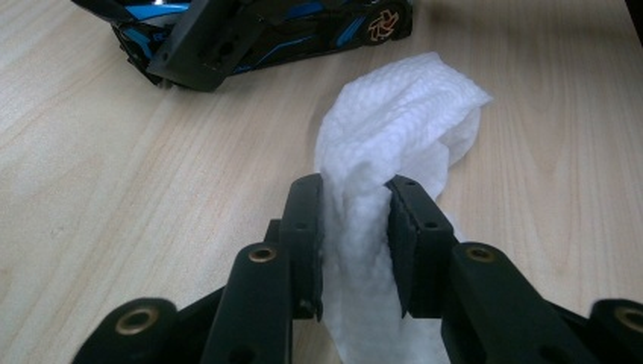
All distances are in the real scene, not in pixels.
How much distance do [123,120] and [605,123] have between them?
0.221 meters

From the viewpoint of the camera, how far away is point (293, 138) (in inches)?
5.15

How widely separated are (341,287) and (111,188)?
0.083 meters

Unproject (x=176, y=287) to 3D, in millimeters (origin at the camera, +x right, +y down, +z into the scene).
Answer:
(-44, 31, 98)

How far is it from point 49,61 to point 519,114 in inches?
8.16

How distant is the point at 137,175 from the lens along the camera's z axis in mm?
113

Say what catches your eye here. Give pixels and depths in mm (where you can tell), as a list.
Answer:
- car [258, 29]: 124 mm
- white wet wipe [395, 114]

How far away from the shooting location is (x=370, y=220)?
0.087 metres

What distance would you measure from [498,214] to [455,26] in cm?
11.7

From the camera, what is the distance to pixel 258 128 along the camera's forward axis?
131 millimetres

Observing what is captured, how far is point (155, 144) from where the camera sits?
4.73 inches

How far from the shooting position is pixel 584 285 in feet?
0.388

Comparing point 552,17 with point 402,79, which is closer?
point 402,79

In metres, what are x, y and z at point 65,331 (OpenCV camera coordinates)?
(-0.069, 0.040, 0.089)

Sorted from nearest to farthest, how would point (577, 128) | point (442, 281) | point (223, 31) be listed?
point (442, 281), point (223, 31), point (577, 128)

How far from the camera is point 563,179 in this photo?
0.141 metres

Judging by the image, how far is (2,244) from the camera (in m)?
0.096

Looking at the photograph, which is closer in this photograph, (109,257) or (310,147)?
(109,257)
